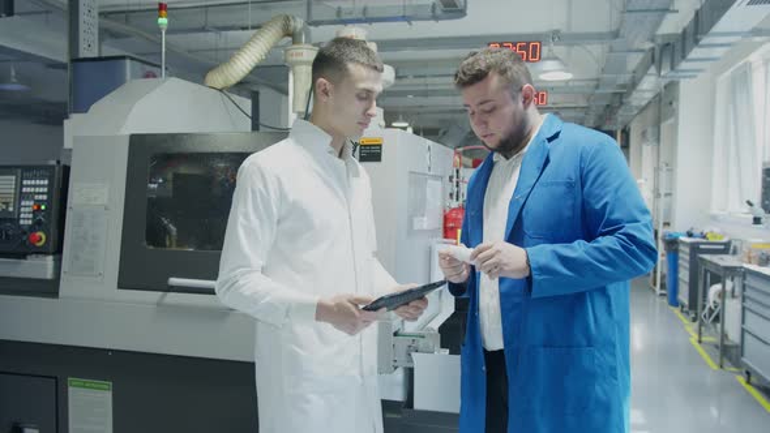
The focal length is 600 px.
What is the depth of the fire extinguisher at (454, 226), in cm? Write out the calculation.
Edges: (462, 205), (455, 242)
Real span ≈ 18.1 cm
Span in the image = √((462 − 455)² + (242 − 205)²) = 38 px
Distance from the camera = focal length × real span / span in the image = 600 × 18.1 / 38 = 285.8 cm
